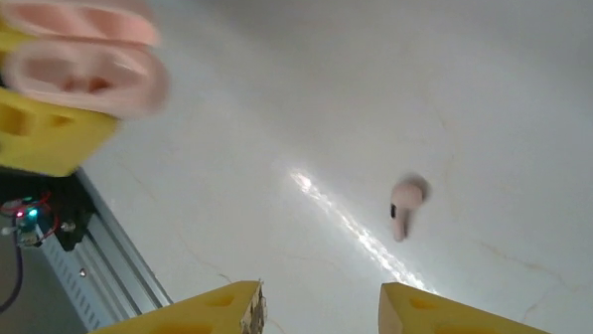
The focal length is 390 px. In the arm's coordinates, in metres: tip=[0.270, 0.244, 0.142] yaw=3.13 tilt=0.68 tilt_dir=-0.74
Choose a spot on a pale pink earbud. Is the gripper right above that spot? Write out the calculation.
Pale pink earbud: at (407, 197)
Where the gripper would land: (447, 219)
Error right in the picture ≈ -0.021 m
Error up in the picture ≈ 0.010 m
Picture right, in the arm's axes = (cos(yaw), sin(yaw)) = (cos(3.13), sin(3.13)) = (-1.000, 0.012)
Picture up, in the arm's axes = (-sin(yaw), cos(yaw)) = (-0.012, -1.000)
Move = error right × picture right + error up × picture up = -0.021 × (-1.000, 0.012) + 0.010 × (-0.012, -1.000) = (0.021, -0.010) m
Goal = tip + move = (0.270, 0.244) + (0.021, -0.010) = (0.291, 0.234) m
Length of the move = √(0.021² + (-0.010)²) = 0.023 m
Lined up (within 0.02 m)? 0.023 ≥ 0.02, so no
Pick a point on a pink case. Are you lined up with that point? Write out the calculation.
Pink case: at (89, 61)
Where the gripper would land: (447, 219)
Error right in the picture ≈ -0.086 m
Error up in the picture ≈ 0.064 m
Picture right, in the arm's axes = (cos(yaw), sin(yaw)) = (cos(3.13), sin(3.13)) = (-1.000, 0.012)
Picture up, in the arm's axes = (-sin(yaw), cos(yaw)) = (-0.012, -1.000)
Move = error right × picture right + error up × picture up = -0.086 × (-1.000, 0.012) + 0.064 × (-0.012, -1.000) = (0.085, -0.065) m
Goal = tip + move = (0.270, 0.244) + (0.085, -0.065) = (0.355, 0.179) m
Length of the move = √(0.085² + (-0.065)²) = 0.107 m
Lined up (within 0.02 m)? 0.107 ≥ 0.02, so no
